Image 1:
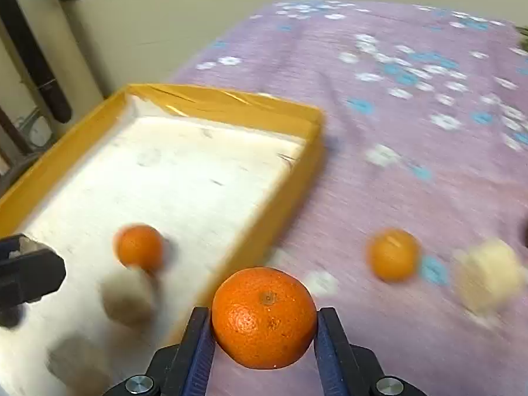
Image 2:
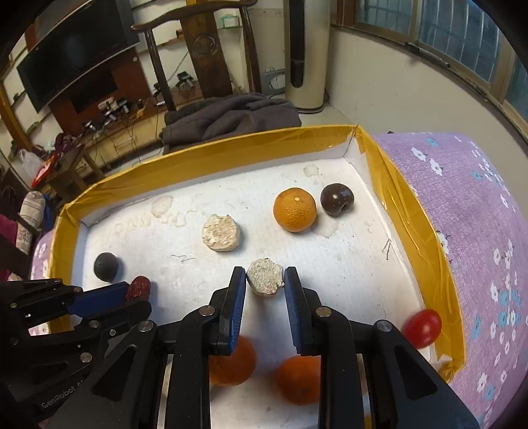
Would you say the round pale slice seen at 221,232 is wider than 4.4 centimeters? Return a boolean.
false

